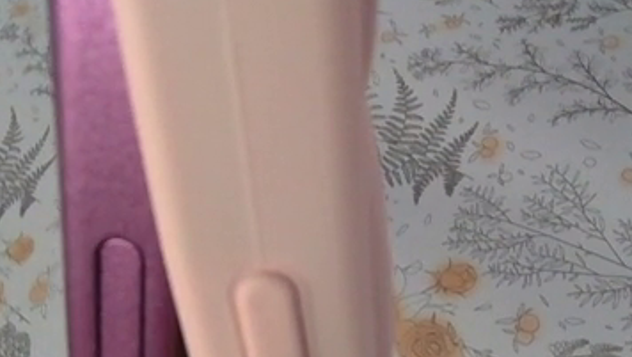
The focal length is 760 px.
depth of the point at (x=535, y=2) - 47 centimeters
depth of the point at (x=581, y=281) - 38 centimeters
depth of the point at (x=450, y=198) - 43 centimeters
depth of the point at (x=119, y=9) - 4 centimeters
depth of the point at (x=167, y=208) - 4 centimeters
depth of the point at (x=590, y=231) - 39 centimeters
